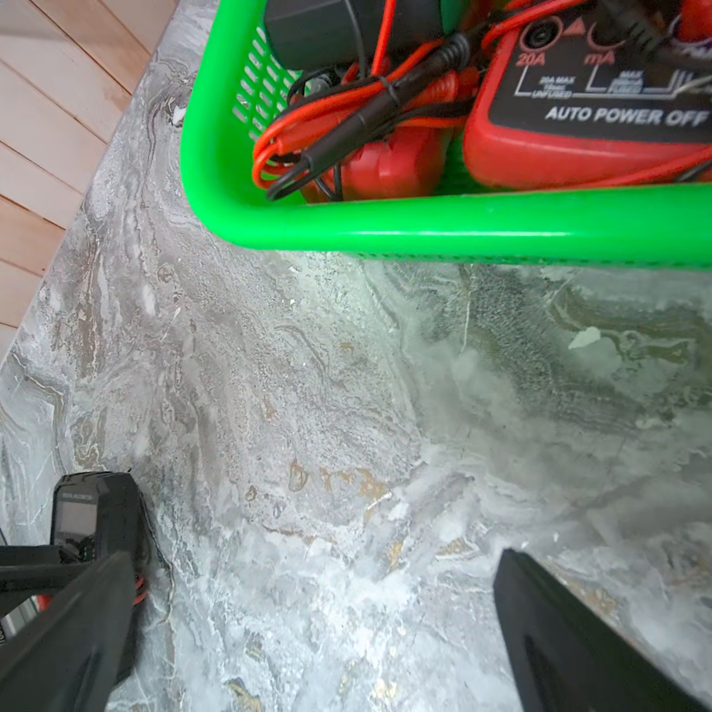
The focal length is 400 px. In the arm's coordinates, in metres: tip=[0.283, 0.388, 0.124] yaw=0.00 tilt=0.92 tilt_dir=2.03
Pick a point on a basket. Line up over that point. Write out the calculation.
Basket: pixel (591, 231)
Going straight down, the gripper lands at: (437, 540)
Error right in the picture ≈ 0.069 m
Error up in the picture ≈ 0.075 m
Picture right, in the arm's axes = (cos(yaw), sin(yaw)) = (cos(0.00), sin(0.00)) = (1.000, 0.000)
Picture up, in the arm's axes = (-sin(yaw), cos(yaw)) = (0.000, 1.000)
Move = error right · picture right + error up · picture up = 0.069 · (1.000, 0.000) + 0.075 · (0.000, 1.000) = (0.069, 0.075) m
Target = tip + move = (0.283, 0.388) + (0.069, 0.075) = (0.352, 0.463) m
Distance to move = √(0.069² + 0.075²) = 0.102 m
Lined up already (within 0.02 m)? 0.102 ≥ 0.02, so no
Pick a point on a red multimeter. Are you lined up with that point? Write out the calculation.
Red multimeter: pixel (583, 112)
Going straight down, the gripper lands at: (437, 540)
Error right in the picture ≈ 0.074 m
Error up in the picture ≈ 0.114 m
Picture right, in the arm's axes = (cos(yaw), sin(yaw)) = (cos(0.00), sin(0.00)) = (1.000, 0.000)
Picture up, in the arm's axes = (-sin(yaw), cos(yaw)) = (0.000, 1.000)
Move = error right · picture right + error up · picture up = 0.074 · (1.000, 0.000) + 0.114 · (0.000, 1.000) = (0.074, 0.114) m
Target = tip + move = (0.283, 0.388) + (0.074, 0.114) = (0.357, 0.502) m
Distance to move = √(0.074² + 0.114²) = 0.136 m
Lined up (within 0.02 m)? 0.136 ≥ 0.02, so no
